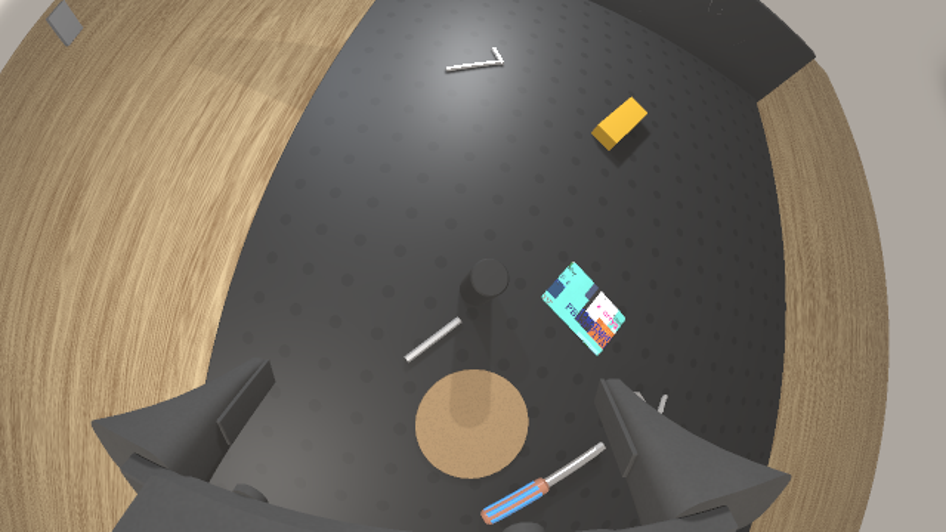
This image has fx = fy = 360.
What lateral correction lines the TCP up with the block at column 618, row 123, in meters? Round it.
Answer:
About 0.19 m right.
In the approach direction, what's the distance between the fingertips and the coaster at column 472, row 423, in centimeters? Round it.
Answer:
Roughly 17 cm ahead of the tips.
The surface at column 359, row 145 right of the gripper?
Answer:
No.
